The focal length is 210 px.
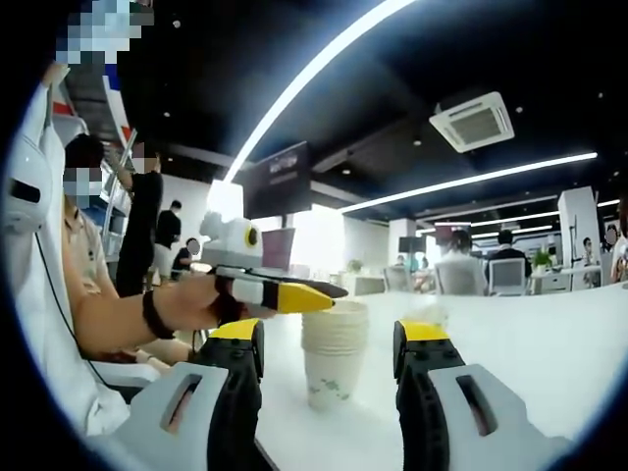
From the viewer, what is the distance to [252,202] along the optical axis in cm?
130.2

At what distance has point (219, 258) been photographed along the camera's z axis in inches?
9.03

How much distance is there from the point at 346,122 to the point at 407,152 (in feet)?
4.082

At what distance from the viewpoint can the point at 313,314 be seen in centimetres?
18.5

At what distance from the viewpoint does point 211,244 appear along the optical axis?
23.7 centimetres

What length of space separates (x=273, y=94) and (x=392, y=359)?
2898 millimetres

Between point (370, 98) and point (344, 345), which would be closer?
point (344, 345)

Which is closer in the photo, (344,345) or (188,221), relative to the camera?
(344,345)

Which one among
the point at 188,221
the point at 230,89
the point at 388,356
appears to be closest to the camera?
the point at 388,356

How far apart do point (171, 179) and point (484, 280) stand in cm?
591.4

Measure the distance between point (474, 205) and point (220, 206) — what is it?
6546mm

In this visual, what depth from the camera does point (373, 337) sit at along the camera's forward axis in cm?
44.7

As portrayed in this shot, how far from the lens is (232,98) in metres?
2.252

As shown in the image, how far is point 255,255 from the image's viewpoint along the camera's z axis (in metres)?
0.269

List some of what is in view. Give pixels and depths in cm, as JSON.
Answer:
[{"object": "pale cup", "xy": [428, 312], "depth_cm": 38.1}]

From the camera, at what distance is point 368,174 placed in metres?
4.209

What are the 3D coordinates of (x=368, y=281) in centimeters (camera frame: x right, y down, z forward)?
(88.0, 104.0, 403.0)

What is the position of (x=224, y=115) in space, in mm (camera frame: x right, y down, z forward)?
(-1535, -1745, 2560)
